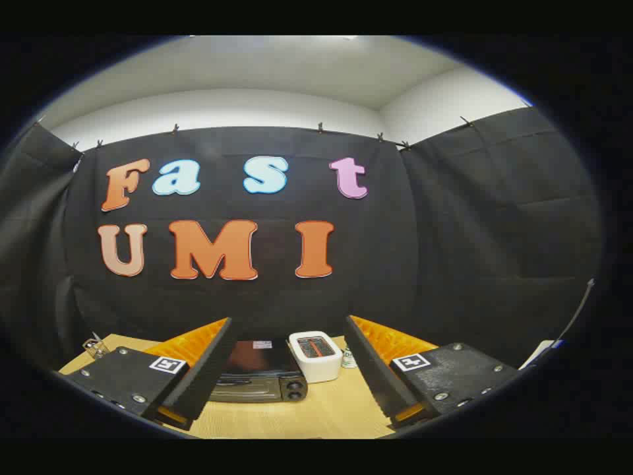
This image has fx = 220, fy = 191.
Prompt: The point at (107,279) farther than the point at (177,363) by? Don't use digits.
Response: Sixty-three centimetres

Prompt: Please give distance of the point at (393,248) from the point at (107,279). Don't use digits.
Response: One hundred fifty-eight centimetres

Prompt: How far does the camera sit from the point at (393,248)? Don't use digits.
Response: One hundred fourteen centimetres

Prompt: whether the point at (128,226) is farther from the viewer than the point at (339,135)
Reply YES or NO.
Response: NO

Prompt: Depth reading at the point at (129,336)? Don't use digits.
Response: Seventy centimetres

